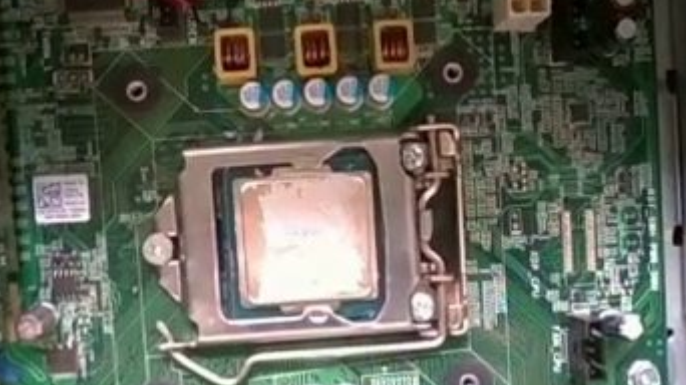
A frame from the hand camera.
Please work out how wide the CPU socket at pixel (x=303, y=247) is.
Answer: Approx. 5.1 centimeters
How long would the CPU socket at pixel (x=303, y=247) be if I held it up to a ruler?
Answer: Approx. 7.2 centimeters
